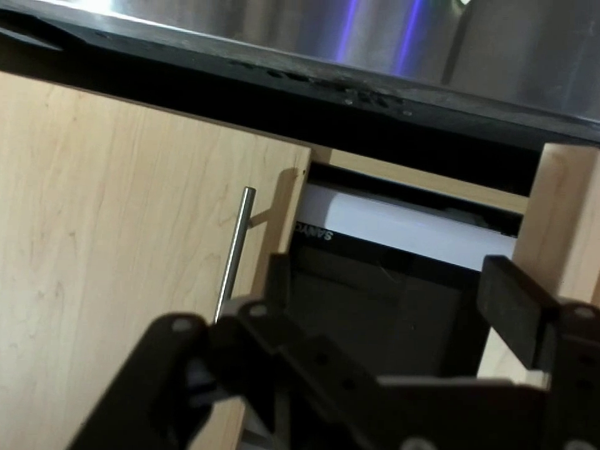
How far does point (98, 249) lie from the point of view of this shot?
469 millimetres
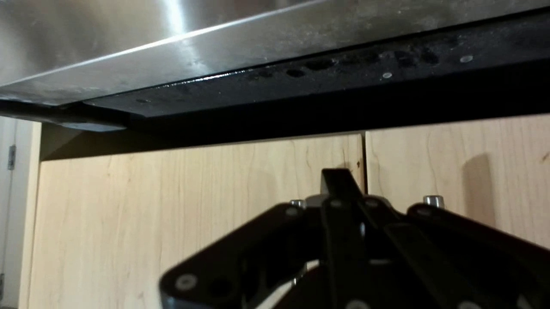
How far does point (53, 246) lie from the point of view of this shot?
371 millimetres
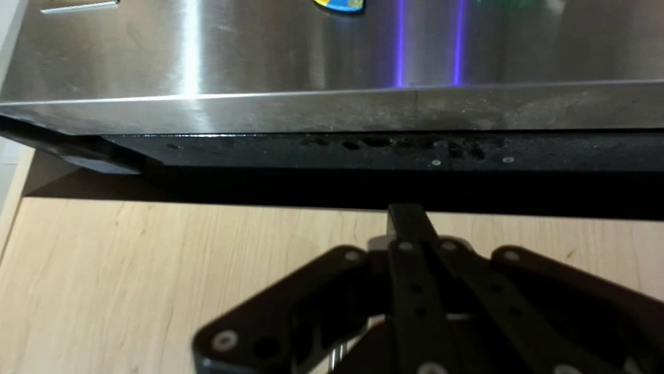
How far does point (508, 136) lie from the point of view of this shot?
292 millimetres
